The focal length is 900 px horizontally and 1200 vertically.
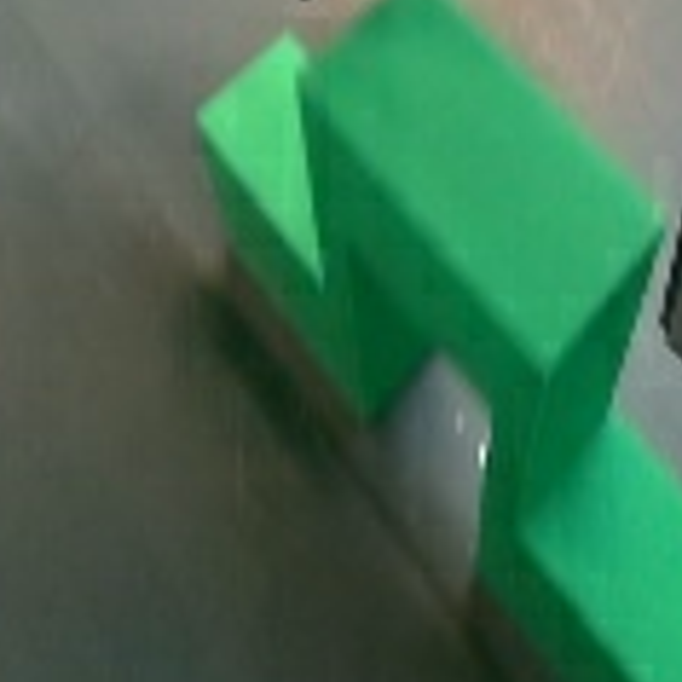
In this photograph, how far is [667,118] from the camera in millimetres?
272

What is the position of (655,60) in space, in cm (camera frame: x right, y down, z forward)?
(10.2, -6.8, 28.0)

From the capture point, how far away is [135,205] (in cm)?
26.3

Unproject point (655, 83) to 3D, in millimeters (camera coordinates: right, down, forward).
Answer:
(101, -62, 277)

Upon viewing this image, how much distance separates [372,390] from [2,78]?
0.420 ft

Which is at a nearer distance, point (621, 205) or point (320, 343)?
point (621, 205)

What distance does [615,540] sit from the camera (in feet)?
0.595

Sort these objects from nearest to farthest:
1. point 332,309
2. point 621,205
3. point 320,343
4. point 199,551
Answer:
point 621,205, point 199,551, point 332,309, point 320,343

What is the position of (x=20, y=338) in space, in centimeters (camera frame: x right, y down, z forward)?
(-6.7, -0.1, 20.1)

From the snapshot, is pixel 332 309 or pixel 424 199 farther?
pixel 332 309

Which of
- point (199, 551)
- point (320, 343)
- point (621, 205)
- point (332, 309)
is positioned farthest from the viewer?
point (320, 343)

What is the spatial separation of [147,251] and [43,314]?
0.144 ft

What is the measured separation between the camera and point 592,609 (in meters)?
0.177

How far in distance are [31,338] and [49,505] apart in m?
0.037

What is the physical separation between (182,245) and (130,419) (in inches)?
2.87

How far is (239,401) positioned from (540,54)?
5.26 inches

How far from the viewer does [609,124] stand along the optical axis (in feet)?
0.895

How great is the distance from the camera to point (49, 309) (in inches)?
8.33

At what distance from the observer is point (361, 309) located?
20.3 centimetres

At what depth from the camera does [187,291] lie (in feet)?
0.815

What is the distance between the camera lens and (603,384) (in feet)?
0.549

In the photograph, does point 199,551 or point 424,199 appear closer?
point 424,199

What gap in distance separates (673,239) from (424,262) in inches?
5.24
